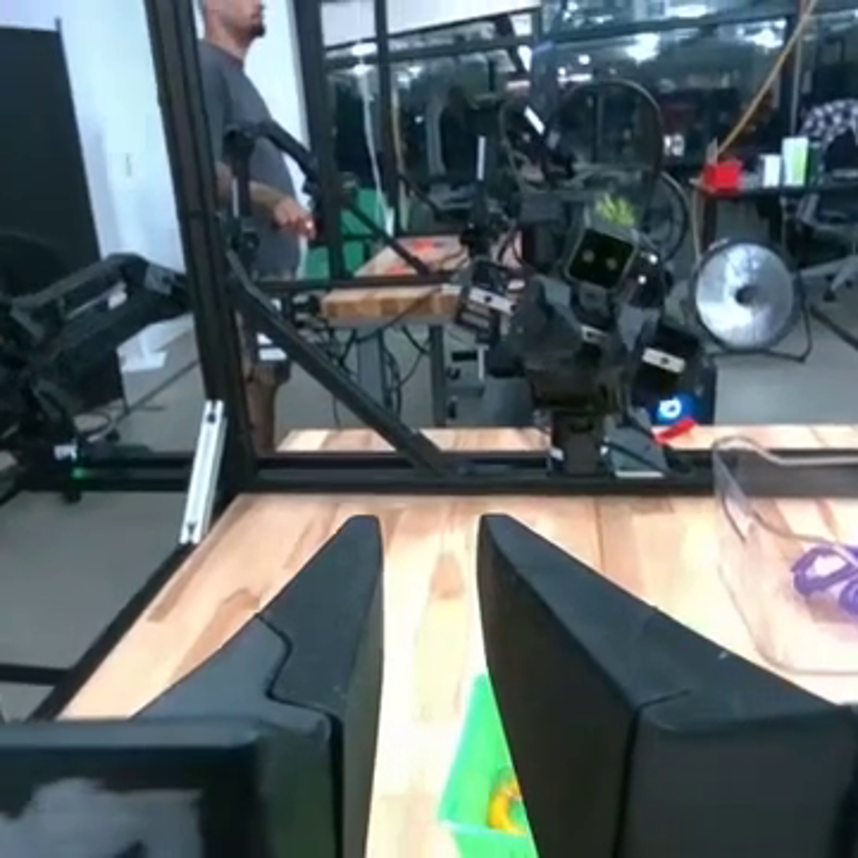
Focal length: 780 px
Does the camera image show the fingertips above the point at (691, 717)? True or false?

True

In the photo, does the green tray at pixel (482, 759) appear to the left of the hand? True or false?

False

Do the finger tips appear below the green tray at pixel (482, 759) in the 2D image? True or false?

False

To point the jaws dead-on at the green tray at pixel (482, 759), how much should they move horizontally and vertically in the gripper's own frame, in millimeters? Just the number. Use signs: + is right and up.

(49, -259)

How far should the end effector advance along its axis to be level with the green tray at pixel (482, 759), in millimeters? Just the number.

230

